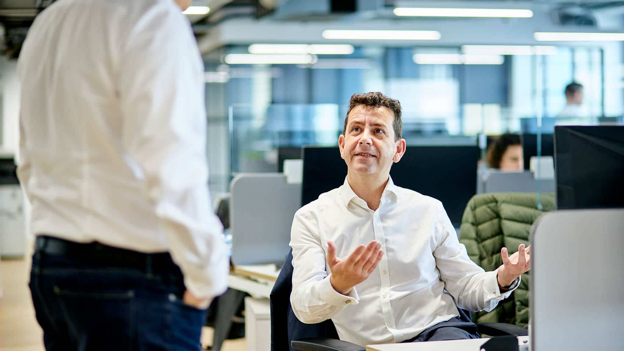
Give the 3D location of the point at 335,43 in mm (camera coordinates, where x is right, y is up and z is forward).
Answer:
(338, 1938, 9617)

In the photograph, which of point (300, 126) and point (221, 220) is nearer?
point (221, 220)

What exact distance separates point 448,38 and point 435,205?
782 cm

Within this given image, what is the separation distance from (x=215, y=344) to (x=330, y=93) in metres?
6.53

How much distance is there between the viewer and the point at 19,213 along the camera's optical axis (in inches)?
342

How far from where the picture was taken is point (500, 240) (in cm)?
254

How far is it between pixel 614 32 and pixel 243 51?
222 inches

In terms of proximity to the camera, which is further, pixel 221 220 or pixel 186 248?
pixel 221 220

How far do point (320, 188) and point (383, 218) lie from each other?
895 millimetres

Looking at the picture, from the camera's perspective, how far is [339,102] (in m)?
9.84

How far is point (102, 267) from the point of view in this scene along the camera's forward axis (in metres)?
1.16

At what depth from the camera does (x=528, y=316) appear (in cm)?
245

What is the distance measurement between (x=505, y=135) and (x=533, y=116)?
4133 mm

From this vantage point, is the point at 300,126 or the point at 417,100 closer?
the point at 300,126

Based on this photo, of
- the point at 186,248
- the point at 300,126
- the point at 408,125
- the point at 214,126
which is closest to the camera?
the point at 186,248

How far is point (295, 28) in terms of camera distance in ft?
30.9

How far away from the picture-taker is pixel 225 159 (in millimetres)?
11148

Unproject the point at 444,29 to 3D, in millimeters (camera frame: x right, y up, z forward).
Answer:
(1927, 2122, 9539)

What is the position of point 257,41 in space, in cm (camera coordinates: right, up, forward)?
(-79, 194, 952)

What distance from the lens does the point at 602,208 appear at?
4.98 ft

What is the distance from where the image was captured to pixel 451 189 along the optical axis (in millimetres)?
3014

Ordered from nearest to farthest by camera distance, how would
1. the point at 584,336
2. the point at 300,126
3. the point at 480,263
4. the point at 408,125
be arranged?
1. the point at 584,336
2. the point at 480,263
3. the point at 300,126
4. the point at 408,125

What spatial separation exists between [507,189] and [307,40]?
20.4ft
